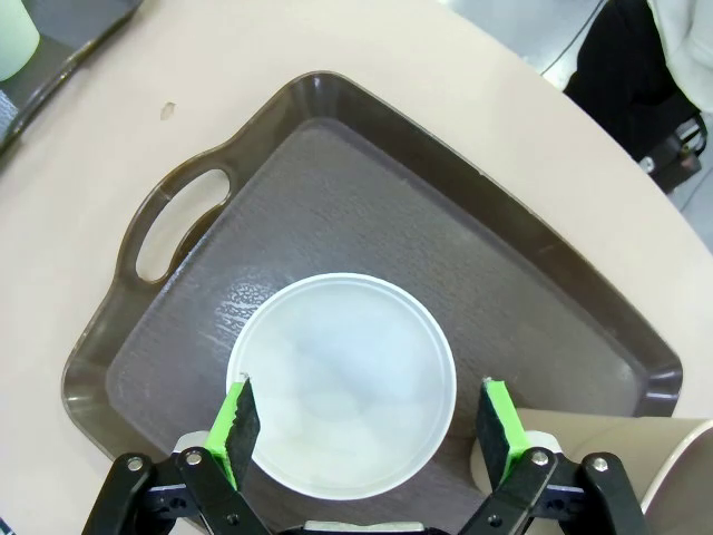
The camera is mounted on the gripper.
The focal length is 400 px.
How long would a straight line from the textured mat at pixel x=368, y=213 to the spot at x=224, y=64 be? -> 7 inches
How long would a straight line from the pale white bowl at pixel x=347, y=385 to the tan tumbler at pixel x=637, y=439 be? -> 6 inches
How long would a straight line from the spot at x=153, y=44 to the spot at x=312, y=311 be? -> 10 inches
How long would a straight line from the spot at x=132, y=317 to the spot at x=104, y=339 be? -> 1 inch
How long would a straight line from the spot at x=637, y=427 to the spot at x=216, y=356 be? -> 9 inches
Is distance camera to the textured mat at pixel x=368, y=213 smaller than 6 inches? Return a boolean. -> false
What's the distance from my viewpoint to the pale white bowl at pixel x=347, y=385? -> 9 inches
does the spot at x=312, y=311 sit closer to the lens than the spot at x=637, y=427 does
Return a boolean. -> false
